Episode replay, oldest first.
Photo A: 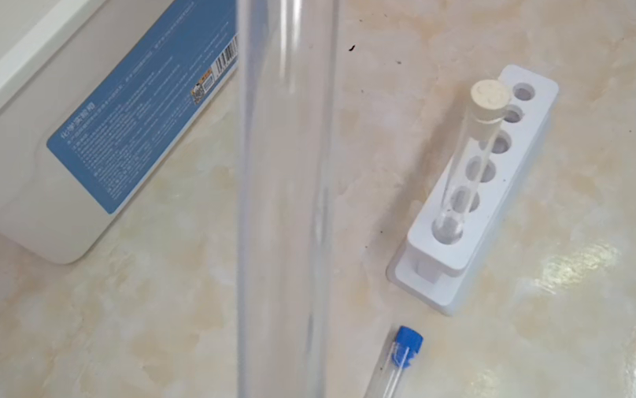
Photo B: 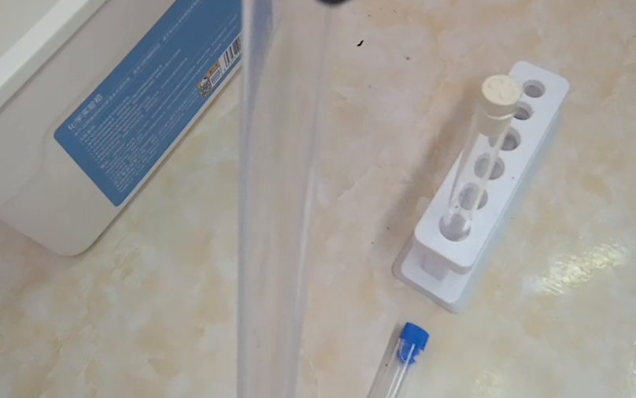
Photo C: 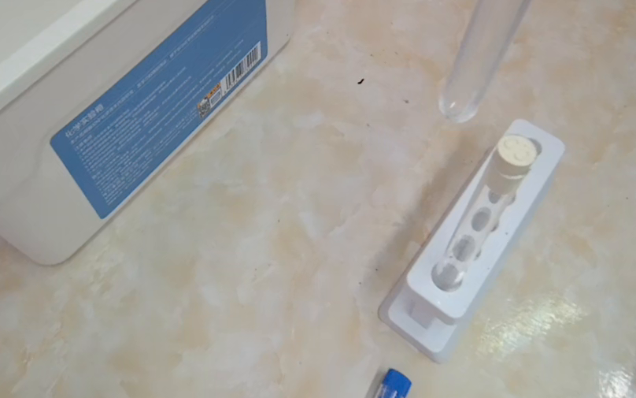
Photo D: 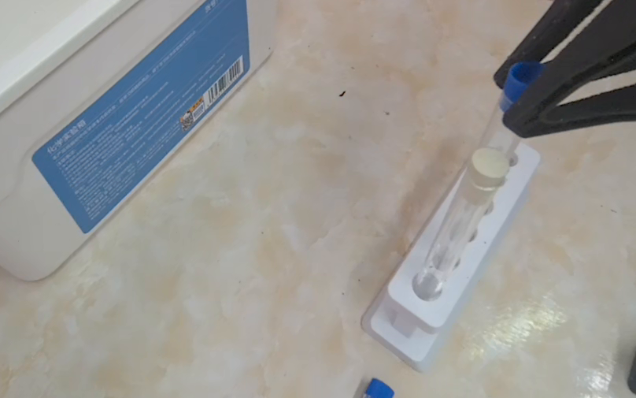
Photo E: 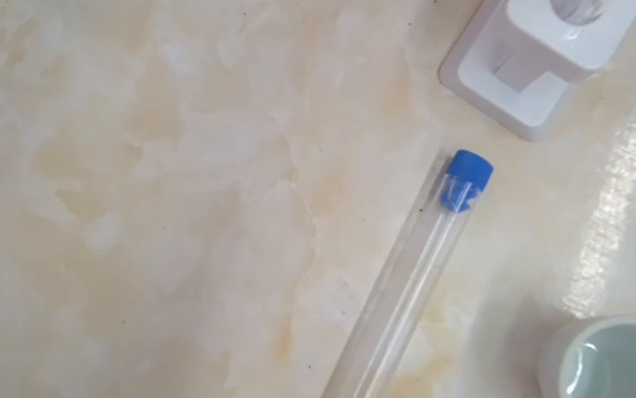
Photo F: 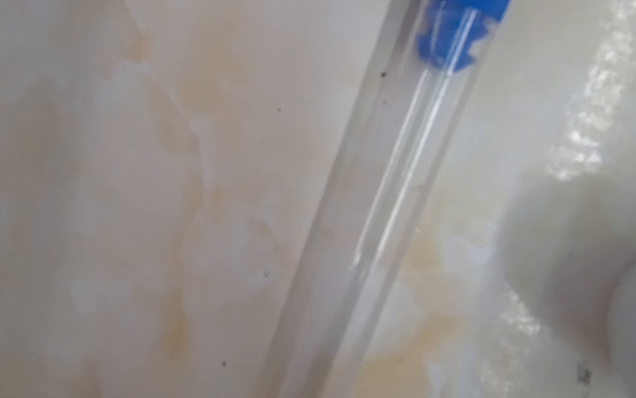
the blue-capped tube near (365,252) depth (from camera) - 12.2 centimeters
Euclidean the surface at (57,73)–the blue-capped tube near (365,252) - 7.9 centimeters
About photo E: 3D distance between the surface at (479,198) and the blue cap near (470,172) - 1.1 centimeters
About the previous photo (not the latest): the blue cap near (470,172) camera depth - 20.7 centimeters
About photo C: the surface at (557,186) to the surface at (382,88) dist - 14.8 centimeters
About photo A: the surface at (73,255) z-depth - 36.5 centimeters
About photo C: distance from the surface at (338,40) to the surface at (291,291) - 21.9 centimeters
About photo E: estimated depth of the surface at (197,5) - 22.7 centimeters
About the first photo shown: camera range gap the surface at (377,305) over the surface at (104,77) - 5.2 centimeters
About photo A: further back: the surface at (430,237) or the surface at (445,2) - The surface at (445,2)
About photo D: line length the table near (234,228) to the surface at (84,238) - 10.6 centimeters
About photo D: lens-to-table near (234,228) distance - 38.7 centimeters
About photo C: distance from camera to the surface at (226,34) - 36.0 centimeters
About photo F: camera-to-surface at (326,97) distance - 11.5 centimeters
